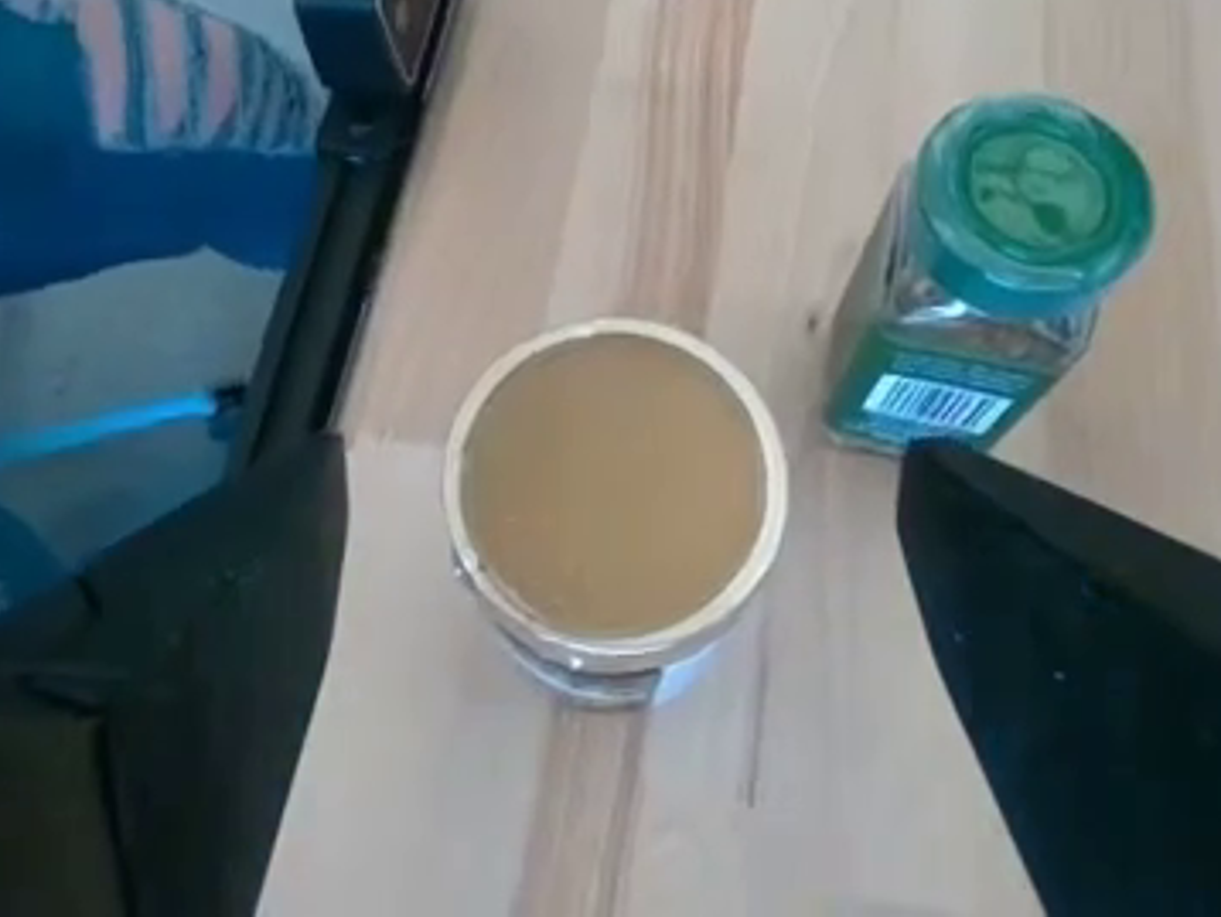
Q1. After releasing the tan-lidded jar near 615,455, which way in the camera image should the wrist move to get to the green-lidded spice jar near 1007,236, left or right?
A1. Right.

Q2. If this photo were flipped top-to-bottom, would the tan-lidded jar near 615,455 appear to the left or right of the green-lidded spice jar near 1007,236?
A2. Left.

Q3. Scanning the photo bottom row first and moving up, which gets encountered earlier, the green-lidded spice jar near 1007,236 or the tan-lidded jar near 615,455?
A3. The tan-lidded jar.

